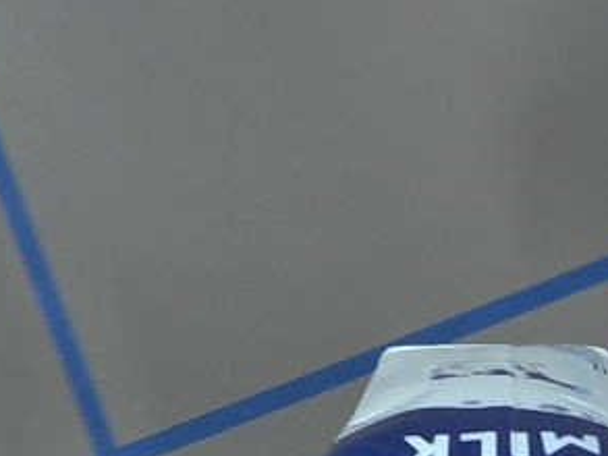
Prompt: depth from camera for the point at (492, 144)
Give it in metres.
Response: Close to 0.388 m.

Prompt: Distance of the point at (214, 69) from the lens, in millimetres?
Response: The depth is 407 mm.

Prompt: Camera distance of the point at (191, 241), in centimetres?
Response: Roughly 41.1 cm.

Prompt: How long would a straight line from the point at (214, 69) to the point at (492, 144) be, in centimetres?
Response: 11.9 cm or so.

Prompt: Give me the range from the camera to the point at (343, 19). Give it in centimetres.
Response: Somewhere near 39.7 cm.

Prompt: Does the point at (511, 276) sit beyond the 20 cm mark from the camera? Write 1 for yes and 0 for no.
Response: 1

